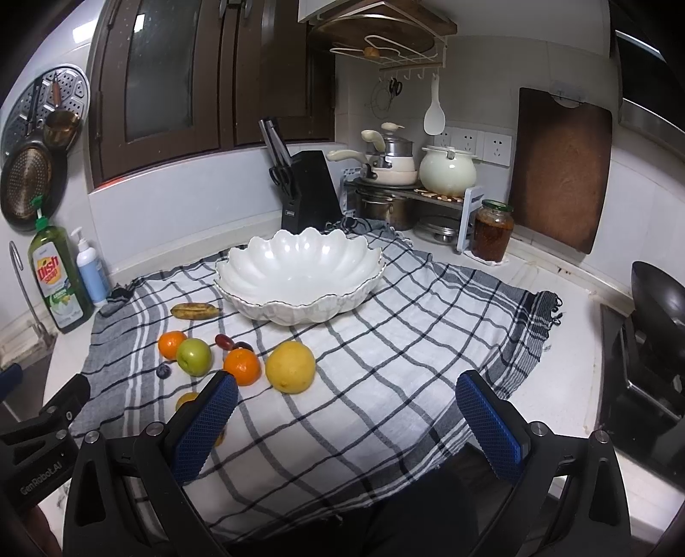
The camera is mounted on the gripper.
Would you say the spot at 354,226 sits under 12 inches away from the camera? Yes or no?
no
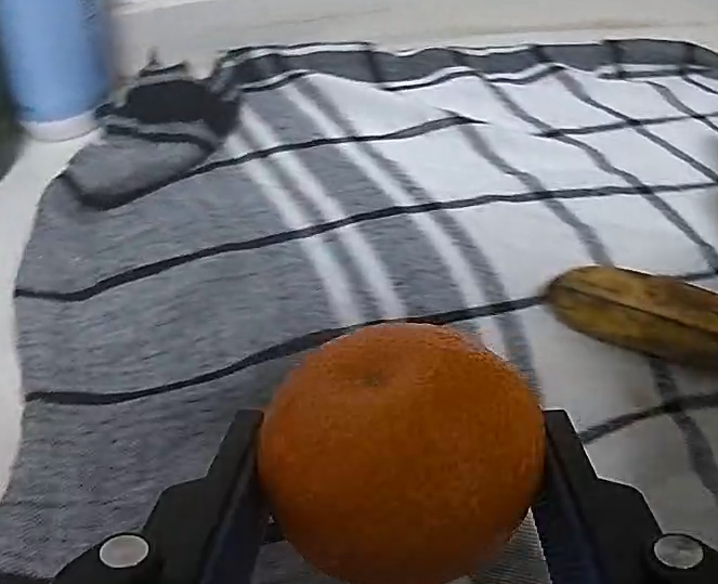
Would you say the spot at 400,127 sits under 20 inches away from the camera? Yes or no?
yes
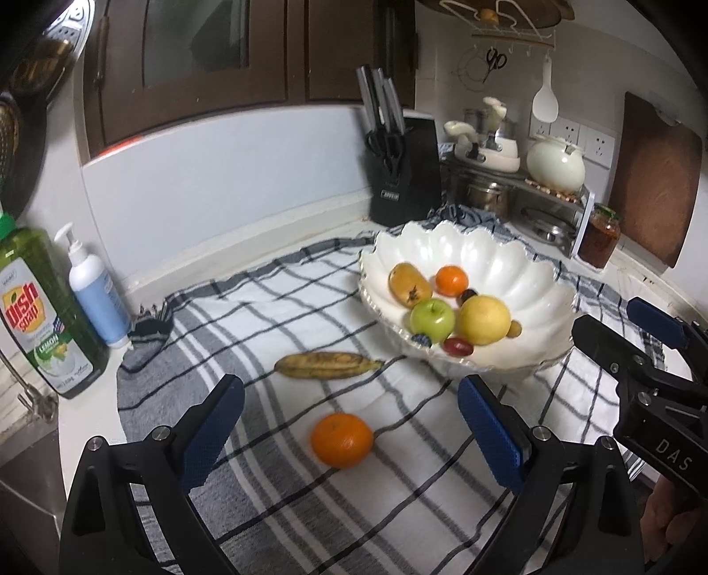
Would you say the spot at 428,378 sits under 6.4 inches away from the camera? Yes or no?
no
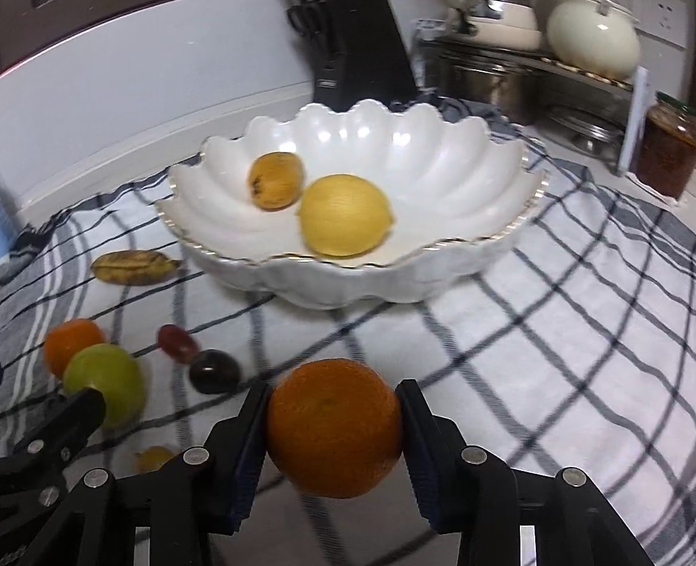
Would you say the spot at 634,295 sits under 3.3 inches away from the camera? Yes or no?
no
